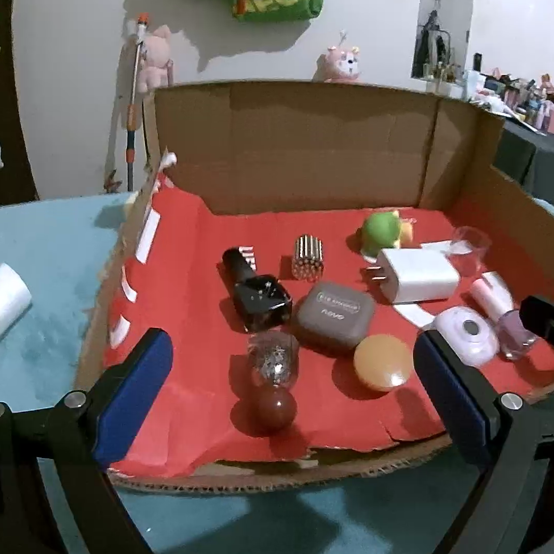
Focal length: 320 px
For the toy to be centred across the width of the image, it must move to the right.
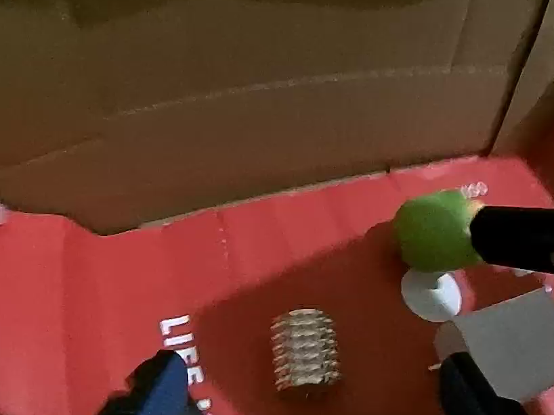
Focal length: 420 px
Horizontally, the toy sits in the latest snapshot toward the right.
